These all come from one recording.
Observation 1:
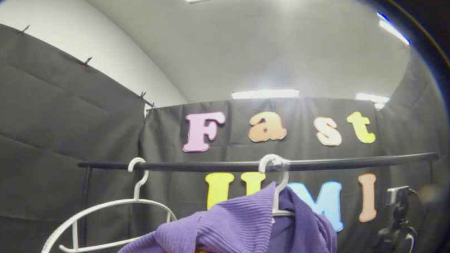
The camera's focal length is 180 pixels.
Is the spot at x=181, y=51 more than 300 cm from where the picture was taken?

No.

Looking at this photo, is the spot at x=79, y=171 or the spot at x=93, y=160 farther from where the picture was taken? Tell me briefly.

The spot at x=93, y=160 lies farther out.

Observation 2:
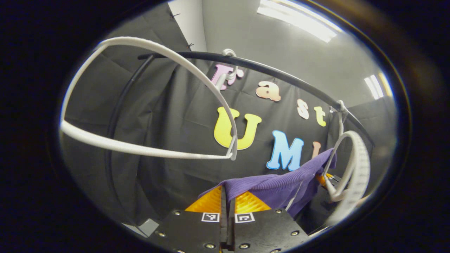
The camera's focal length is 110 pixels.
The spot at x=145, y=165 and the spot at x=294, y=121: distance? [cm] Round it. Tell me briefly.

The distance is about 124 cm.

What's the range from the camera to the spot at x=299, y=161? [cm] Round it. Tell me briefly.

Roughly 74 cm from the viewpoint.

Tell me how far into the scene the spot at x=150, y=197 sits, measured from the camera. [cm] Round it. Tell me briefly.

Roughly 55 cm.

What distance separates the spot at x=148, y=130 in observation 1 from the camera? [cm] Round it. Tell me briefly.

The camera is 125 cm from the spot at x=148, y=130 in observation 1.

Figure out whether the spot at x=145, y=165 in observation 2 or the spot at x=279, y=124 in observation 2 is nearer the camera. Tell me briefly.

The spot at x=145, y=165 in observation 2 is the nearer one.

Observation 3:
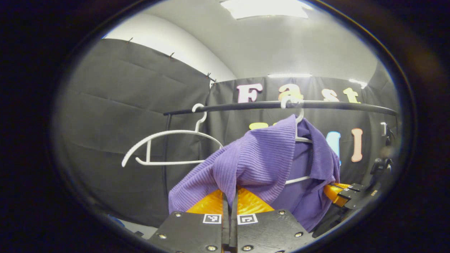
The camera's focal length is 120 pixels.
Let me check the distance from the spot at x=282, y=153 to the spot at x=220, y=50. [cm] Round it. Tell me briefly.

Straight line: 253 cm.

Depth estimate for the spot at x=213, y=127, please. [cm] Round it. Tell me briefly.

108 cm.

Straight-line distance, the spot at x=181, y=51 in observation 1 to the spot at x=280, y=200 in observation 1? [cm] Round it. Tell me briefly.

It's about 237 cm.

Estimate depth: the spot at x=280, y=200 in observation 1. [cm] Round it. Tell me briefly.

24 cm or so.

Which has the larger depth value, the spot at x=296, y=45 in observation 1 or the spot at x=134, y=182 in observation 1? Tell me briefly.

I'd go with the spot at x=296, y=45 in observation 1.

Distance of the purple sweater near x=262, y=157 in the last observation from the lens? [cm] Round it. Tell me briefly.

It's roughly 13 cm from the lens.

